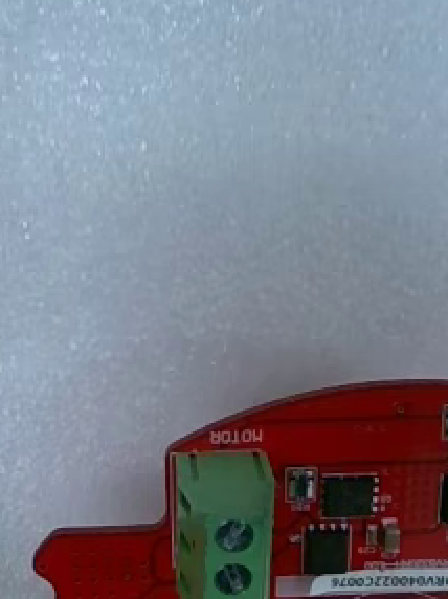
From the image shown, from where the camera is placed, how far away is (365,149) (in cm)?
11.6

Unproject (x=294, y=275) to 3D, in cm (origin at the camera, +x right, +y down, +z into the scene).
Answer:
(1.0, -0.3, 11.9)

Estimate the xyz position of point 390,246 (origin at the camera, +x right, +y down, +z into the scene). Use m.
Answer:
(0.023, -0.007, 0.121)

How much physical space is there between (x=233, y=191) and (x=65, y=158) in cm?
2.3

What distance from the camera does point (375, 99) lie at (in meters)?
0.114

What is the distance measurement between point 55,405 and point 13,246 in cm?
2.4

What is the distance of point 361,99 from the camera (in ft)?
0.372

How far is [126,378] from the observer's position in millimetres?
119

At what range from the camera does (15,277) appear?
111mm

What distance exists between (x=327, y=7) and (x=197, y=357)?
0.165ft

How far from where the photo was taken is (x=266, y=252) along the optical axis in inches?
4.62

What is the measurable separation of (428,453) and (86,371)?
0.155 feet

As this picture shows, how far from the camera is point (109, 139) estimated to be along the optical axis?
0.108 meters

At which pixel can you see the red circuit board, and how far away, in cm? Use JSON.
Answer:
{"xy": [348, 549], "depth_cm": 10.7}

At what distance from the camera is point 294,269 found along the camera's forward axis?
119mm

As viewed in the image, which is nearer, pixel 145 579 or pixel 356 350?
pixel 145 579
